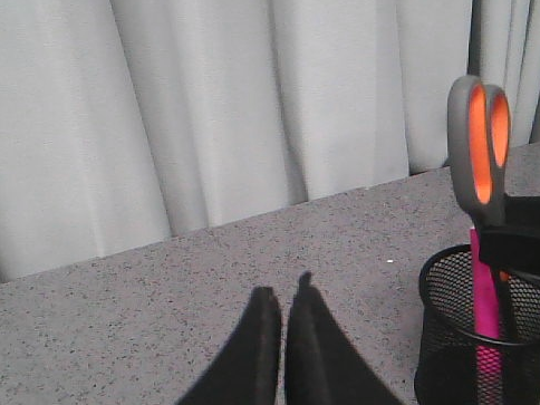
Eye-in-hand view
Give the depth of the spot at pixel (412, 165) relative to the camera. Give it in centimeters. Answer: 68.2 cm
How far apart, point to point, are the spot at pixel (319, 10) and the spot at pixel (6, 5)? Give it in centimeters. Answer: 26.2 cm
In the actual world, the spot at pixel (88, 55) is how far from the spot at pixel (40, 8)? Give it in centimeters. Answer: 4.8 cm
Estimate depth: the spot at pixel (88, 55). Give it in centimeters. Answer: 43.1 cm
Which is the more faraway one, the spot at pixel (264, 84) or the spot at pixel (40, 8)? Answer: the spot at pixel (264, 84)
